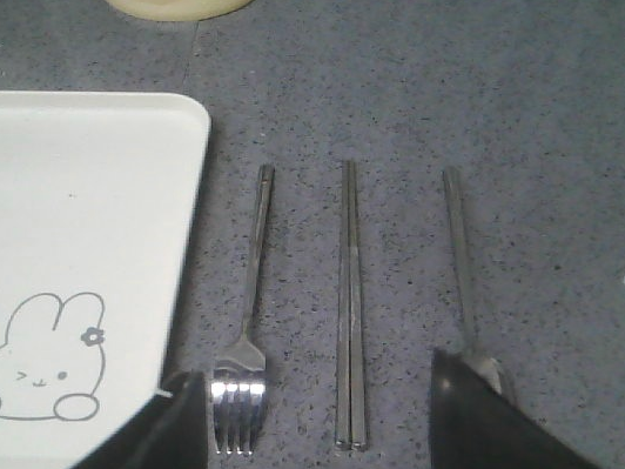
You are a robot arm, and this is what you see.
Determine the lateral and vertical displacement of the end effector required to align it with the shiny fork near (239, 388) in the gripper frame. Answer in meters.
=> left: 0.038 meters, then down: 0.087 meters
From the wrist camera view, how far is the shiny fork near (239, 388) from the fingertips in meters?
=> 0.167 meters
